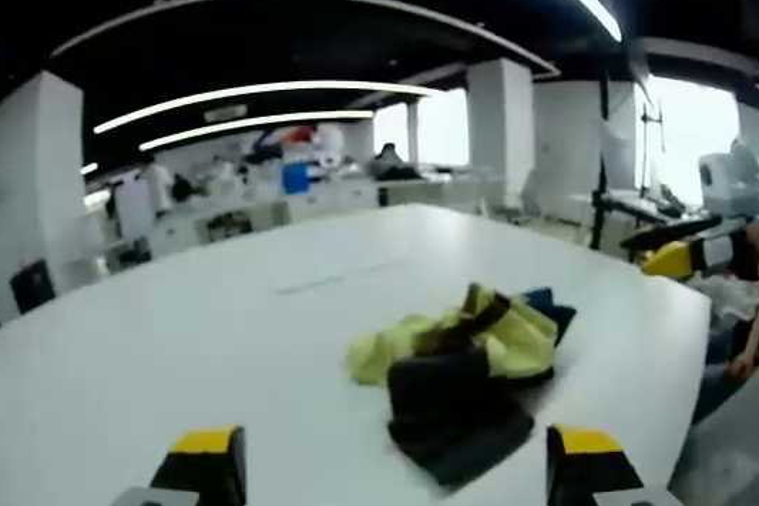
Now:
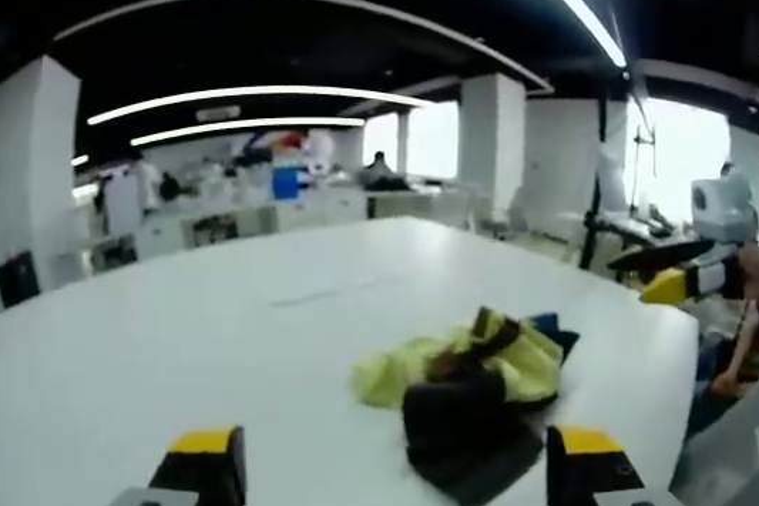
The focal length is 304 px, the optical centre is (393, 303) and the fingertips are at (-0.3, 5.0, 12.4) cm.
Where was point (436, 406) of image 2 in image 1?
[423, 381]
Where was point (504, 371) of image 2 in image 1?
[489, 346]
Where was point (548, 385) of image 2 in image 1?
[541, 361]
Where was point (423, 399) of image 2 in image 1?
[409, 374]
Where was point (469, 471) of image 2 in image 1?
[452, 445]
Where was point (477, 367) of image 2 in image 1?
[467, 343]
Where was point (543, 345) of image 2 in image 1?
[535, 321]
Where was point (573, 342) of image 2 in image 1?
[569, 318]
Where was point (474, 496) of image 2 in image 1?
[457, 472]
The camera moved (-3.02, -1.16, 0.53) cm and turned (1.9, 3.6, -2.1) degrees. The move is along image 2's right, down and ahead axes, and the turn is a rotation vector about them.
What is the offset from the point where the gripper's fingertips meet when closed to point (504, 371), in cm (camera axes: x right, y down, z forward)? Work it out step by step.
In image 1: (489, 346)
Lens distortion: too large to triangulate
Depth by eye ~ 23.3 cm
Right of the camera ~ 9.2 cm
Down from the camera ~ 5.6 cm
From the fingertips = (right, down, depth) - fingertips = (9.2, 5.6, 23.3) - (-0.3, 5.0, 12.4) = (9.5, 0.6, 10.9) cm
Between the fingers? no
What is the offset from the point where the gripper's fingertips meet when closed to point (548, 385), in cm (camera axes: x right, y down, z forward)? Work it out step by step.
In image 1: (541, 361)
Lens distortion: too large to triangulate
Depth by eye ~ 24.6 cm
Right of the camera ~ 14.4 cm
Down from the camera ~ 7.6 cm
From the fingertips = (right, down, depth) - fingertips = (14.4, 7.6, 24.6) - (-0.3, 5.0, 12.4) = (14.7, 2.6, 12.2) cm
Between the fingers? no
